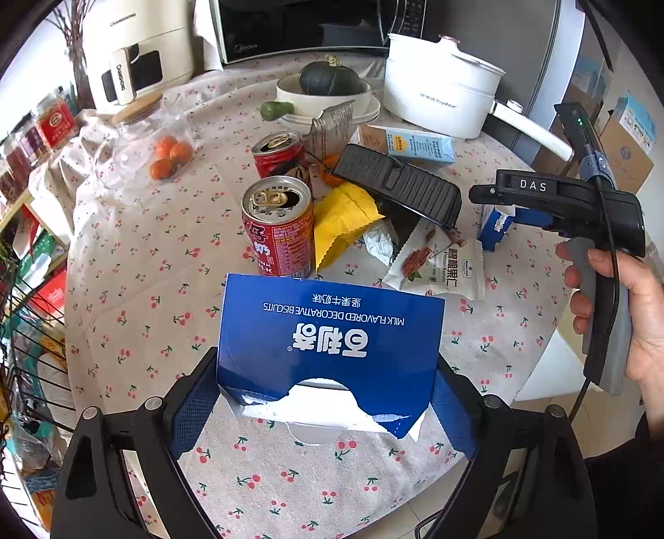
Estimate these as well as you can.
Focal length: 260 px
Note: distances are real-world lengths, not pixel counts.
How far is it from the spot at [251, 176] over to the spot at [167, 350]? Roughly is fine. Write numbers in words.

Twenty-three centimetres.

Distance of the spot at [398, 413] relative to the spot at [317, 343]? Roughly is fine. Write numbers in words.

Four centimetres.

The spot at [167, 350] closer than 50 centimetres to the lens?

Yep.

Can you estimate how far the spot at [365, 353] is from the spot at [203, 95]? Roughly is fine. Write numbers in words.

Fifty-one centimetres.

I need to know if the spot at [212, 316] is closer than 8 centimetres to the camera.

Nope.

